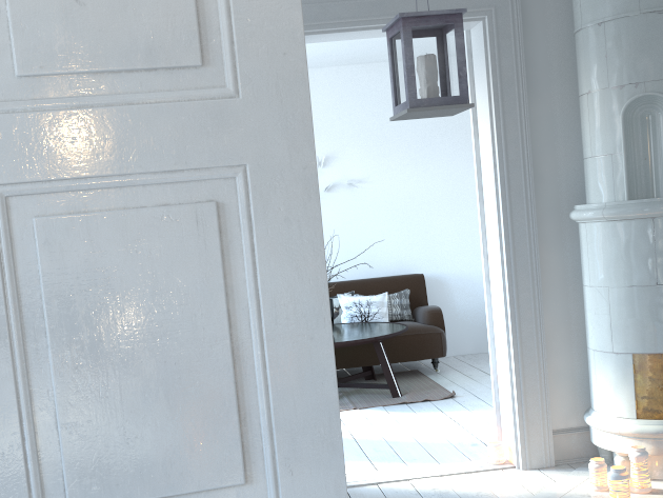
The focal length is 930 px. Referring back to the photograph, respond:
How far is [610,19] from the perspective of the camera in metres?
4.45

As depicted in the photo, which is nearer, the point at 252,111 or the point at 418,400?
the point at 252,111

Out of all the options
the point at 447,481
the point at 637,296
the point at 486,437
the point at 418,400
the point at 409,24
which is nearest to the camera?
the point at 409,24

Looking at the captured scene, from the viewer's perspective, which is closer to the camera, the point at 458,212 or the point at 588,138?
the point at 588,138

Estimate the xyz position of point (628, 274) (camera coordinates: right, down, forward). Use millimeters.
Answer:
(1380, 121, 4421)

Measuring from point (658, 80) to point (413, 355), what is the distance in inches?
156

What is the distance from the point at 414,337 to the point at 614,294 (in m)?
3.53

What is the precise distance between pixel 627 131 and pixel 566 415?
150cm

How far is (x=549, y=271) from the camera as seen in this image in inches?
194

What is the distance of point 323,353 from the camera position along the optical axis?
163 cm

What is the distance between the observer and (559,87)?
4.91 metres

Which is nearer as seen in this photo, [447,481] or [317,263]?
[317,263]

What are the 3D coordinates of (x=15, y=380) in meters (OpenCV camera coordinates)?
(-0.52, 0.21, 1.49)

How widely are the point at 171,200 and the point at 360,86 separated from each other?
7381 millimetres

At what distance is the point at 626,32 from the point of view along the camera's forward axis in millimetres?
4418

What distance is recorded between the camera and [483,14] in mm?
4802

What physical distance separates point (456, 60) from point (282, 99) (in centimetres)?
163

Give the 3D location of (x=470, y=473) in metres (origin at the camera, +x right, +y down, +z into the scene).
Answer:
(0.73, 1.18, 4.89)

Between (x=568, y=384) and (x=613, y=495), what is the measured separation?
34.0 inches

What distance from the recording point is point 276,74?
1.61 m

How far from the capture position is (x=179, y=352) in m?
1.56

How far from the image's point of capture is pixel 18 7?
1491mm

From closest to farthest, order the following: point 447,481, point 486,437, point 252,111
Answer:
point 252,111
point 447,481
point 486,437
